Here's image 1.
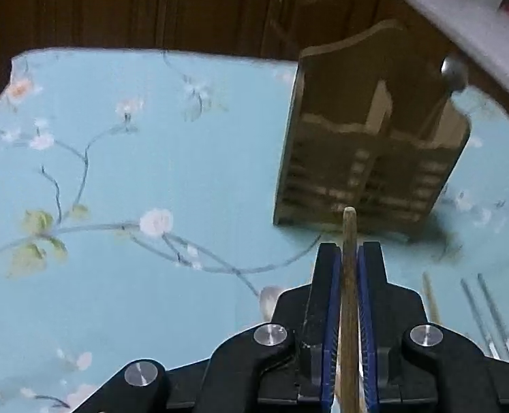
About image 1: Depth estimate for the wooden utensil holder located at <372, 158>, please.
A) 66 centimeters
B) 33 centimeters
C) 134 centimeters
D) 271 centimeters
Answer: B)
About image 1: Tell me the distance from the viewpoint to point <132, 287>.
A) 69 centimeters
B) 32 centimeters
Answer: B)
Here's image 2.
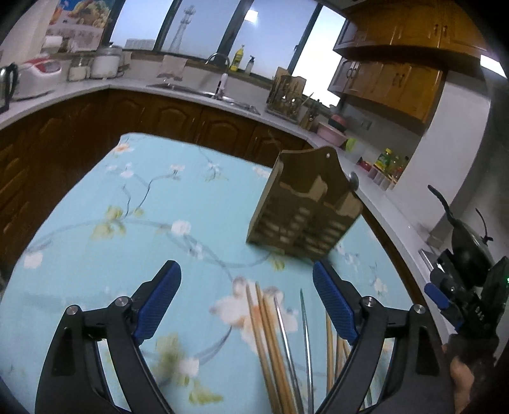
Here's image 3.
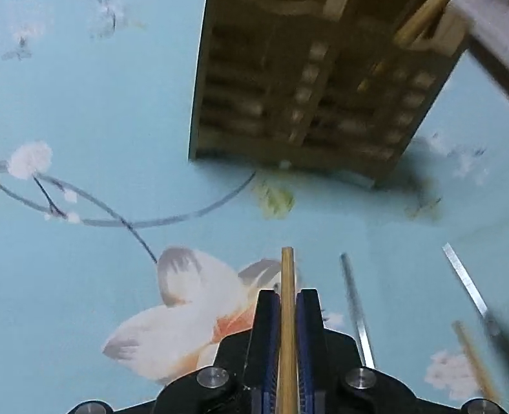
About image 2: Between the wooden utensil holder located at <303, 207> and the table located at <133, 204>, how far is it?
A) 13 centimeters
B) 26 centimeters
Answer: B)
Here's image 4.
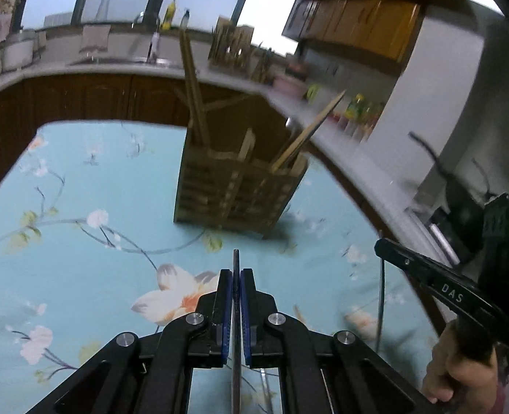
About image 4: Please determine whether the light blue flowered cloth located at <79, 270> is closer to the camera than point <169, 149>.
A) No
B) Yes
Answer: B)
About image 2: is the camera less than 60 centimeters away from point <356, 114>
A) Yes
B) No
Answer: B)
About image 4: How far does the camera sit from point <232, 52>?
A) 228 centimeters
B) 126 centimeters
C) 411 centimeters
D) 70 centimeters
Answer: B)
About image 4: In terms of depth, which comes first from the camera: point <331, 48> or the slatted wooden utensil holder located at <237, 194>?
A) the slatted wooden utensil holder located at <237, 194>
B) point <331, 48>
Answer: A)
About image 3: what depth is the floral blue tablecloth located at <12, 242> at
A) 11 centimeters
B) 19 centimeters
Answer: B)
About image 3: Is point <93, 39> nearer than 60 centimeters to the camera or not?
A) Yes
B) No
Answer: A)
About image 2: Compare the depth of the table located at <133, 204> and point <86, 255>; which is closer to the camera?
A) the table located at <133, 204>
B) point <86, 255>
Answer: B)
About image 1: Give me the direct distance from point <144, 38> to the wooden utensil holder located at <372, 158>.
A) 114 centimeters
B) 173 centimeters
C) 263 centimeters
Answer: A)
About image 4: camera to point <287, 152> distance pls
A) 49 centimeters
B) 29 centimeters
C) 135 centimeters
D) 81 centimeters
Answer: B)
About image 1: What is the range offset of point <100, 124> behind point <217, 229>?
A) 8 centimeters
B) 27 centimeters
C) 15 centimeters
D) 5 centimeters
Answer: A)
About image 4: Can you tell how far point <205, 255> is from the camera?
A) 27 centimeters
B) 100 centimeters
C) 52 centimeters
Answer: A)
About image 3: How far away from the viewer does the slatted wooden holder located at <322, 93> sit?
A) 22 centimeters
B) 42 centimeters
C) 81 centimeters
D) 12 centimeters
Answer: A)
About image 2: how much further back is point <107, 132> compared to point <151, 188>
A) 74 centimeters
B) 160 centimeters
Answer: A)
